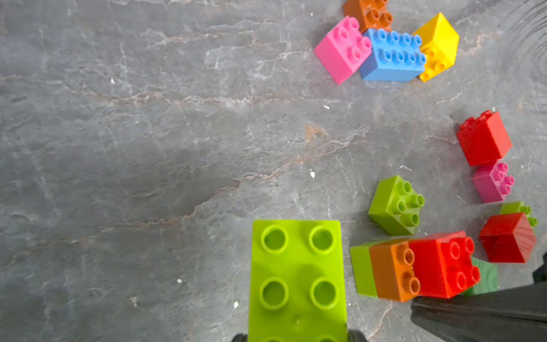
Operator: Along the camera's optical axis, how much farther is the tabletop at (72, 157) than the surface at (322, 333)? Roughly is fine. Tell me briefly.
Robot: About 55 mm.
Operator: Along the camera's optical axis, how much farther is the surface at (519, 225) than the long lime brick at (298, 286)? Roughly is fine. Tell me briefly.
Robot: About 166 mm.
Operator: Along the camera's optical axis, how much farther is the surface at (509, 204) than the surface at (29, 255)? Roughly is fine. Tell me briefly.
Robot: About 176 mm.
